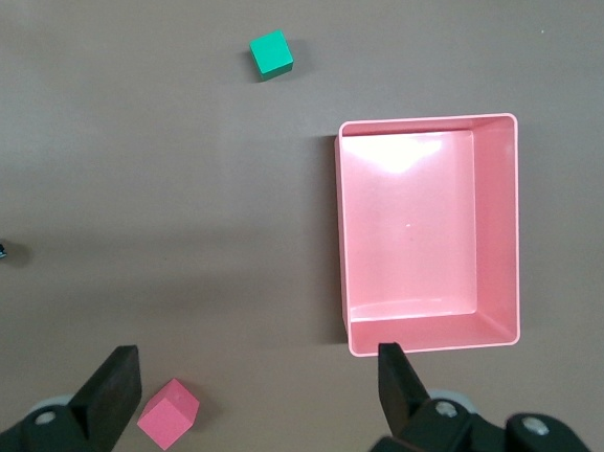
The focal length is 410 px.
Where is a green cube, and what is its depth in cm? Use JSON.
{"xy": [270, 51], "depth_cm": 57.2}
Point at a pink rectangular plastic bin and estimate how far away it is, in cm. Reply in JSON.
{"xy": [428, 185], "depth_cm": 63.8}
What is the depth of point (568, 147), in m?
0.638
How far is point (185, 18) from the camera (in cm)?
60.6
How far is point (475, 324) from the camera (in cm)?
62.2
